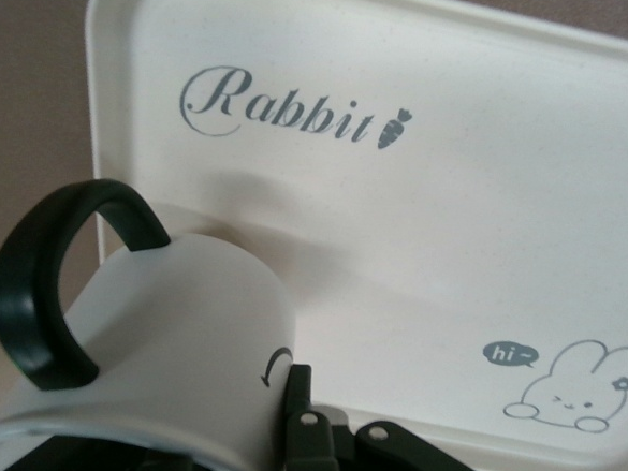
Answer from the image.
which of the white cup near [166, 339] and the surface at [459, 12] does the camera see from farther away The surface at [459, 12].
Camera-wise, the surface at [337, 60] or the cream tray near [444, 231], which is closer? The surface at [337, 60].
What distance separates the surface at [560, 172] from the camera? Approximately 16.2 cm.
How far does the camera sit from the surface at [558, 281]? Approximately 18.5 cm.
